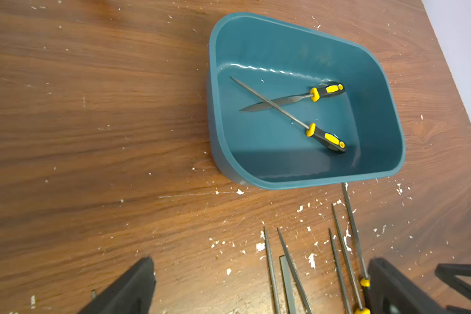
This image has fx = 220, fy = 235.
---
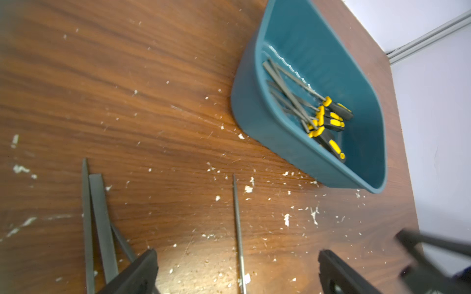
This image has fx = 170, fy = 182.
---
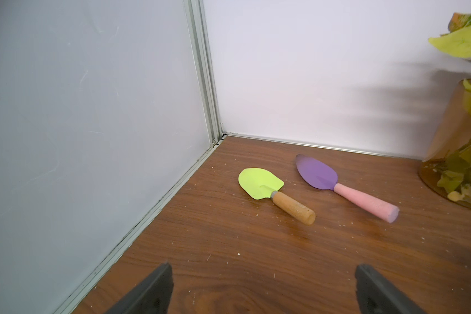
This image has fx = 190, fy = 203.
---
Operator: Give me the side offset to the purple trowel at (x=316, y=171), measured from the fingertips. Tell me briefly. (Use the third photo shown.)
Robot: About 118 millimetres to the right, I think.
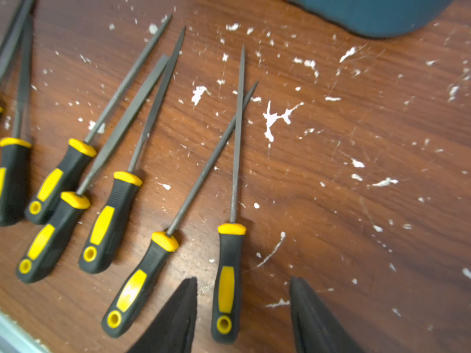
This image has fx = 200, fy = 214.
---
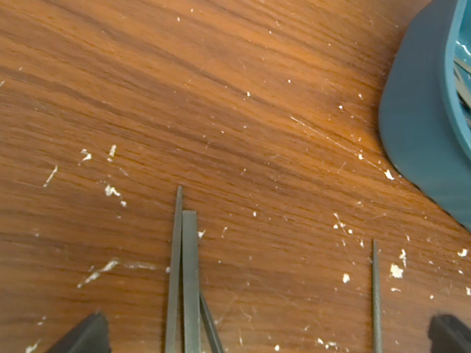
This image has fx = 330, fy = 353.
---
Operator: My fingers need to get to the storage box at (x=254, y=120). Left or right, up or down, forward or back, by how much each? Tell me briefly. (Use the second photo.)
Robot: 18 millimetres to the right, 48 millimetres up and 98 millimetres forward.
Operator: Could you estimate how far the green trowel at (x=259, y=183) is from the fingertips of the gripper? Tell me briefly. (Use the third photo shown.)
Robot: Distance is 280 millimetres.
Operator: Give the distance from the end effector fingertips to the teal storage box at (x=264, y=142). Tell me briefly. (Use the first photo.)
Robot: 173 millimetres from the fingertips.
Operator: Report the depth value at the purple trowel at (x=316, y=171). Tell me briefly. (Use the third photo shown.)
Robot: Its depth is about 396 millimetres.
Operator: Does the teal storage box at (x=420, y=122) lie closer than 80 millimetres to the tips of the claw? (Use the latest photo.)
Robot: no
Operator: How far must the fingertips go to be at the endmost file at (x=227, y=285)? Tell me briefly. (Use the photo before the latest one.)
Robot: Roughly 21 millimetres.
